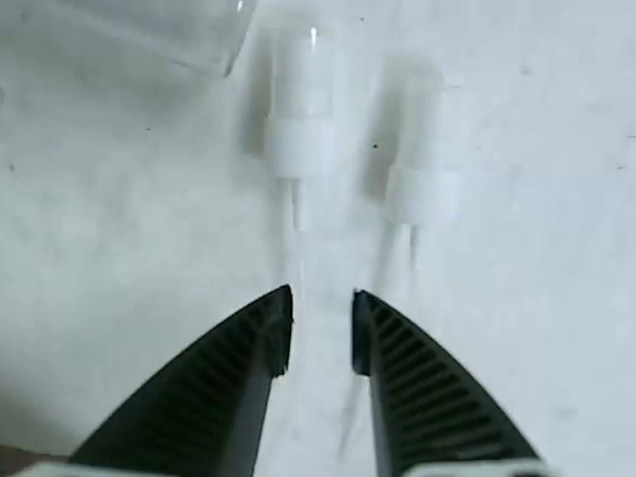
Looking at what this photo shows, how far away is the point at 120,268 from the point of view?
0.187 meters

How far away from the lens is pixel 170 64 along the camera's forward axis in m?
0.170

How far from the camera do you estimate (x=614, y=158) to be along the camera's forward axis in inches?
7.59

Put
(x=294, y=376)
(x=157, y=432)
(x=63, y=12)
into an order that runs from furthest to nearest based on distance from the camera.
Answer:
(x=294, y=376) > (x=63, y=12) > (x=157, y=432)

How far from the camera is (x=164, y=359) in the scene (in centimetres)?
19.8

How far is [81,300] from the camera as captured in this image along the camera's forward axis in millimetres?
189

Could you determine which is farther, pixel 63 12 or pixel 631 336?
pixel 631 336

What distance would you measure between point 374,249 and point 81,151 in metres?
0.101

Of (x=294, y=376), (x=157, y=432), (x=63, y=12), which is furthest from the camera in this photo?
(x=294, y=376)

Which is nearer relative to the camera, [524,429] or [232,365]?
[232,365]

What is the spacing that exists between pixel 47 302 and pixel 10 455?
0.201 ft

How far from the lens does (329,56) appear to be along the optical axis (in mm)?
174

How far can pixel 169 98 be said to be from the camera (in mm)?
173

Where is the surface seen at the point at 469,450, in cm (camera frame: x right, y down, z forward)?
(2.4, 3.4, 8.6)

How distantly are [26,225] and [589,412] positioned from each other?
0.222 metres

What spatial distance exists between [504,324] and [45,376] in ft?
0.548

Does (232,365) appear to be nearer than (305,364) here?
Yes

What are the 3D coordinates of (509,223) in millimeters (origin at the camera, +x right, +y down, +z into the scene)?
(69, -5, 195)

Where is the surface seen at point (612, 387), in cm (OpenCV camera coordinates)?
(11.9, 6.1, 21.8)

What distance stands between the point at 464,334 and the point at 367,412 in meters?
0.048

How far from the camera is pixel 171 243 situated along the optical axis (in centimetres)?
18.6

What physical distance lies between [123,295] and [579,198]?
0.540ft

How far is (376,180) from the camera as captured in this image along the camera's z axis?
18.6 centimetres
